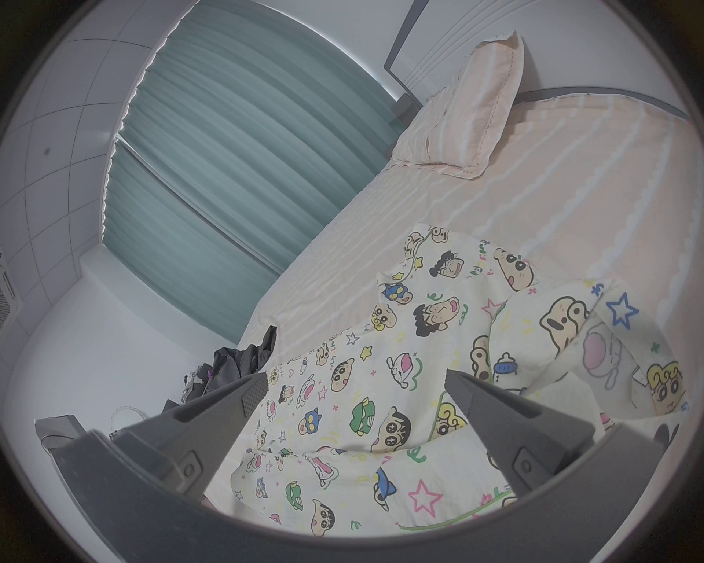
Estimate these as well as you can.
- please estimate depth for pixel column 464, row 185
[feet]
- The depth is 1 foot.
- Distance of pixel column 221, row 162 from camera < 9 feet?
- yep
- Please verify whether the lens is less than 0.26 feet from pixel column 398, row 438.
- nope
- Tell me the distance from the camera to pixel column 231, row 243. [feet]
- Looks like 5 feet.
